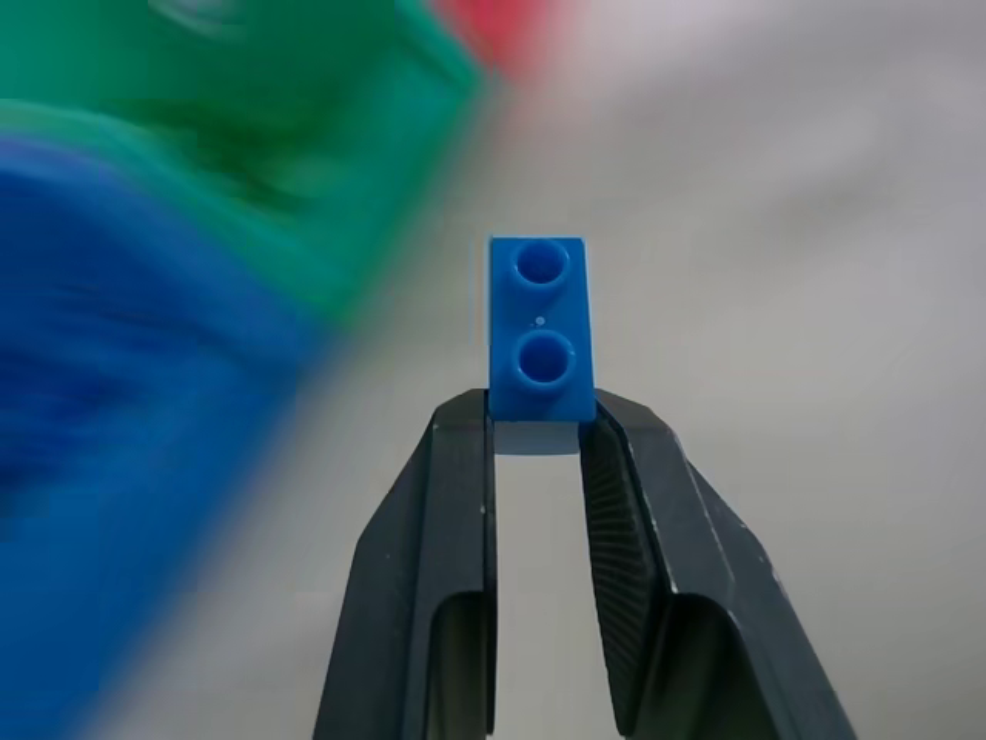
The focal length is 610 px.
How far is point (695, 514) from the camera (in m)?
0.065
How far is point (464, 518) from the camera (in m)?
0.064
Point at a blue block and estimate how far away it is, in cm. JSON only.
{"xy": [539, 284], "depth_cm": 9.1}
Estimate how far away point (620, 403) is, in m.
0.090
